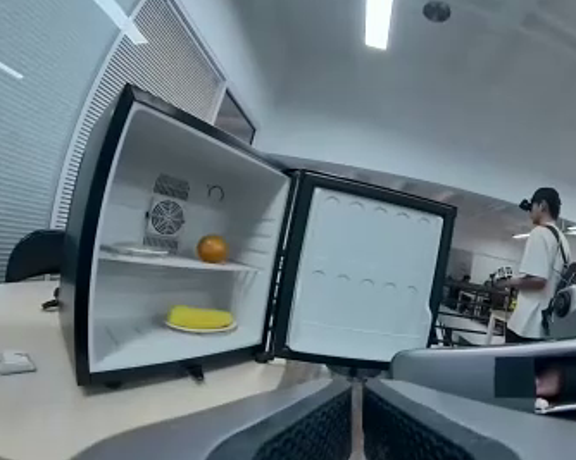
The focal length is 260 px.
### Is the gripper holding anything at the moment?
No, the gripper doesn't appear to be holding anything.

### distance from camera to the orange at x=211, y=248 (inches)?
22.7 inches

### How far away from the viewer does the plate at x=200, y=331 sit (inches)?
22.3 inches

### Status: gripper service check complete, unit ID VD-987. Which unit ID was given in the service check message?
The unit ID is VD-987.

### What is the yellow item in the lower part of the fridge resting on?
The yellow item is resting on a plate.

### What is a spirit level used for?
A spirit level is used to check whether a surface is perfectly horizontal or vertical.

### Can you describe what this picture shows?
A small black fridge with a white interior stands open on a table in a bright room, with a round orange fruit and a yellow item on a plate inside, while a person in a white shirt and dark cap stands in the background.

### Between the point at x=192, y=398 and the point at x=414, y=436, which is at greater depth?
the point at x=192, y=398

